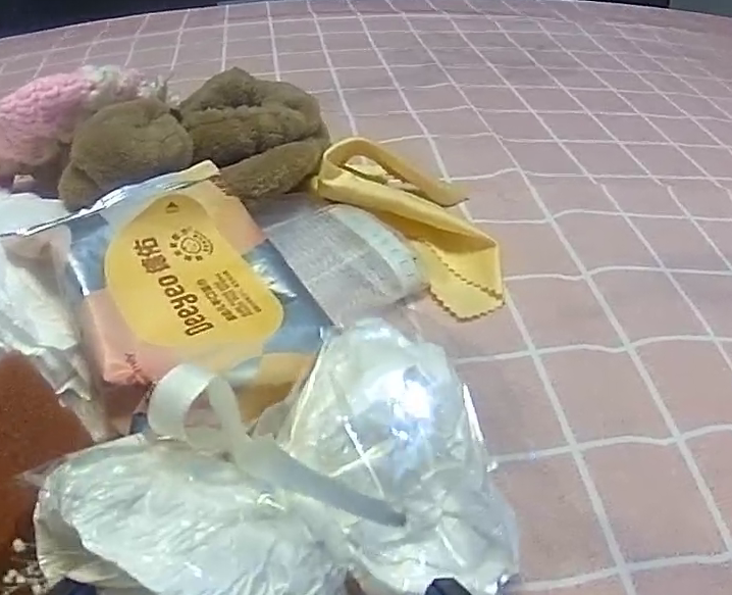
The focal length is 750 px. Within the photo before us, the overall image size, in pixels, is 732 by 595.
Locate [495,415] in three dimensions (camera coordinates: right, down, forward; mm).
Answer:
(42, 37, 243)

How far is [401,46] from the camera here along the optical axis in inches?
22.71

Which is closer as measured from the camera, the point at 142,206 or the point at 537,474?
the point at 537,474

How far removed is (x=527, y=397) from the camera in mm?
250

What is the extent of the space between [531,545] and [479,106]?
12.89 inches

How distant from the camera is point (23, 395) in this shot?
0.198 m

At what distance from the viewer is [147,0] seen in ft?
2.397

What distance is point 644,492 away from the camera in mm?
216

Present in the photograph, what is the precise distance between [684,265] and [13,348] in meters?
0.272

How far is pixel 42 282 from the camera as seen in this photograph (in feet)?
0.807

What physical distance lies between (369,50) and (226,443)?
0.479 meters

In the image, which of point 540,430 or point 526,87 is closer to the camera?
point 540,430

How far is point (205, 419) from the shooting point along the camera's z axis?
0.467 ft

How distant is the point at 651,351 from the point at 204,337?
161 millimetres

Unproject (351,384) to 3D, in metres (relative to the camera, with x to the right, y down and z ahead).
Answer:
(-0.003, 0.017, 0.149)

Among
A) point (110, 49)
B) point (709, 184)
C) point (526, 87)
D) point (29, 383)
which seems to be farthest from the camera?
point (110, 49)

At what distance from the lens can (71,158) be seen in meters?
0.302

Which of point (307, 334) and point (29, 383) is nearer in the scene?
point (29, 383)

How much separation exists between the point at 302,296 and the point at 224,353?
40 mm

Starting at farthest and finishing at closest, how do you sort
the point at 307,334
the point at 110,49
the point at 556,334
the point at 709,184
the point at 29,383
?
the point at 110,49 > the point at 709,184 > the point at 556,334 > the point at 307,334 > the point at 29,383

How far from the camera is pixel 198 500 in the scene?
12.7 cm

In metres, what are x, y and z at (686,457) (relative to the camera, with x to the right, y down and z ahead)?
(0.104, 0.047, 0.227)

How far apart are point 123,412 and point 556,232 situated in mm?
210
